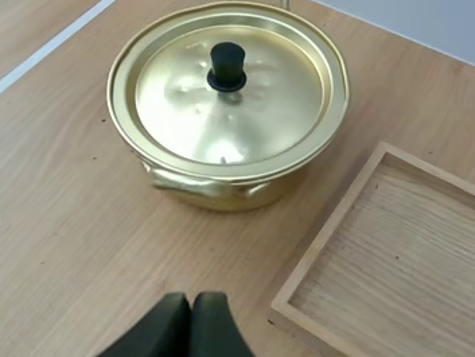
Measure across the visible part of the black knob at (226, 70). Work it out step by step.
Real span ≈ 3.3 cm
Edges: (226, 42), (226, 92)
Span in pixels = 92 - 42 = 50 px
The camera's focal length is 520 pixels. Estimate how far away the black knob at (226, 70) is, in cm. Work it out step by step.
Distance = focal length * real span / span in pixels = 520 * 3.3 / 50 = 34.3 cm
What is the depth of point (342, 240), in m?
0.370
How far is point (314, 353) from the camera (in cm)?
33.4
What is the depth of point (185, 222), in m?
0.388
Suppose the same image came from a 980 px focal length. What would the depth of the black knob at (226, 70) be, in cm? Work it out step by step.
Distance = focal length * real span / span in pixels = 980 * 3.3 / 50 = 64.7 cm
